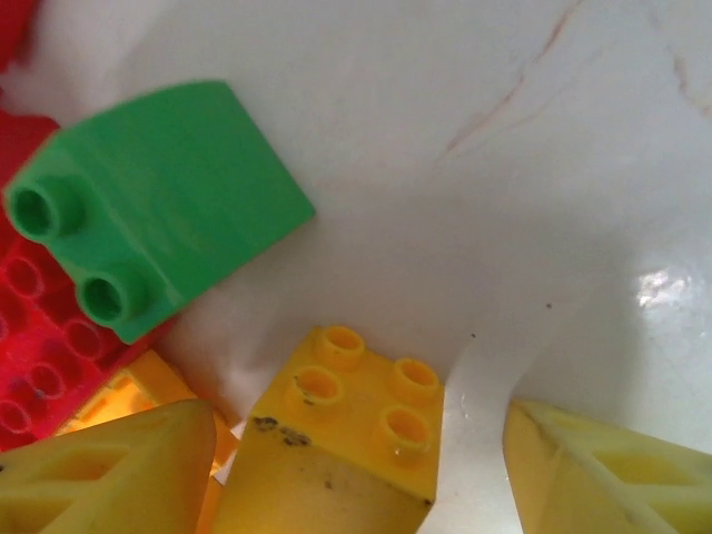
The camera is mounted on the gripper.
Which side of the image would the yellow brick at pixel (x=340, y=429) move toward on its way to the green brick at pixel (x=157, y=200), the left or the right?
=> left
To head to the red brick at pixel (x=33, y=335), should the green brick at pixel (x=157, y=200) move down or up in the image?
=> down
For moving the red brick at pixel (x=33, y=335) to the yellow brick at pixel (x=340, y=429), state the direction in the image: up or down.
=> down
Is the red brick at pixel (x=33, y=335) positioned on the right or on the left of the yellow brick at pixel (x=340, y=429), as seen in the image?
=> left
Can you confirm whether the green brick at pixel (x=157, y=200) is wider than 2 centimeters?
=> yes
